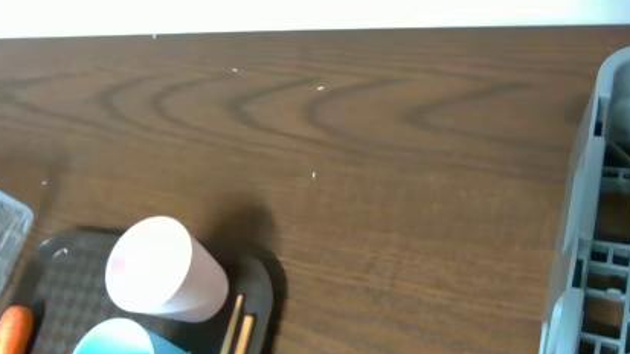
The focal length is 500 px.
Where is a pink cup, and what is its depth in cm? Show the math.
Pixel: (165, 279)
Edge pixels: (122, 235), (202, 321)
Apparent span = √((202 − 122)² + (321 − 235)²) = 117 px
Actual span ≈ 9.8 cm
Depth = focal length × actual span / apparent span = 500 × 9.8 / 117 = 41.9 cm
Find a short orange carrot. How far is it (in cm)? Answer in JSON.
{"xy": [12, 330], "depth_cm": 47.9}
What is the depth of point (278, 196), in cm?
47.2
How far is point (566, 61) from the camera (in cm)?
42.7
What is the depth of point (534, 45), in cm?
44.3
